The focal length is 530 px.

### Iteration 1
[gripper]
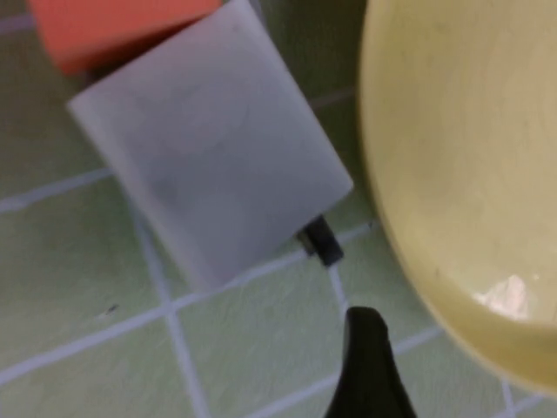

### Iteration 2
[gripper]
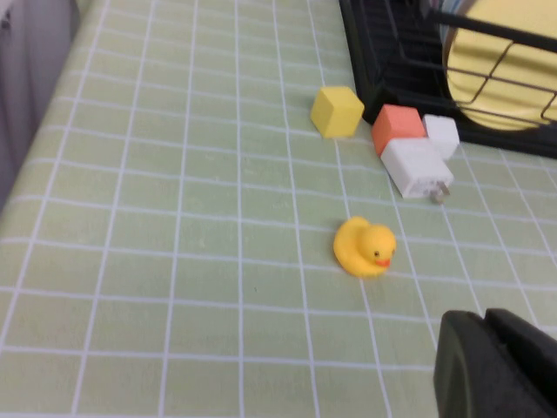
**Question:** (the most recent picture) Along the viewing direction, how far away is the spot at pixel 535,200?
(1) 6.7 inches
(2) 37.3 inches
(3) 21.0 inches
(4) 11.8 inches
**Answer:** (3) 21.0 inches

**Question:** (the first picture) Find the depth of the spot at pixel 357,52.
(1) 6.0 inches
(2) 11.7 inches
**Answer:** (1) 6.0 inches

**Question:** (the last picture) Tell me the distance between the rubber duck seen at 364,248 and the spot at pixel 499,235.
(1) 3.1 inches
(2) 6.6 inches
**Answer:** (2) 6.6 inches

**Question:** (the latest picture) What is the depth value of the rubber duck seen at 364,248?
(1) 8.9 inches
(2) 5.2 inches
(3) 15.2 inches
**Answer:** (3) 15.2 inches

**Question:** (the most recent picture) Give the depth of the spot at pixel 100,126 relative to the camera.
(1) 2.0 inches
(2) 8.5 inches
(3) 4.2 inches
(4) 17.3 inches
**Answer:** (4) 17.3 inches

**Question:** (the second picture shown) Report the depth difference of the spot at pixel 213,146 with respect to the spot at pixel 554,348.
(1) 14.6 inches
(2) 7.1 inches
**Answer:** (1) 14.6 inches

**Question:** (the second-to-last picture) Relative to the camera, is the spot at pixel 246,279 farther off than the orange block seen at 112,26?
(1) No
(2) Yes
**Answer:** (2) Yes

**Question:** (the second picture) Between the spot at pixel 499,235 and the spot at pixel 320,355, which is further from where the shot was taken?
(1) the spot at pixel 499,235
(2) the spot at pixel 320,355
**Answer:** (1) the spot at pixel 499,235

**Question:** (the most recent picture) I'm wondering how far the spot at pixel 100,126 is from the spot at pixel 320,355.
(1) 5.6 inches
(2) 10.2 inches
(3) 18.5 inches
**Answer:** (2) 10.2 inches

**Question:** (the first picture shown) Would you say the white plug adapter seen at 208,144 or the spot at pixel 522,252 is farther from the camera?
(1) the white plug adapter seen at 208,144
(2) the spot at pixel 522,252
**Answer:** (2) the spot at pixel 522,252

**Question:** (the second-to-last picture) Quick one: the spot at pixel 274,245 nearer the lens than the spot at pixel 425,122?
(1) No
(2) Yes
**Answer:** (2) Yes

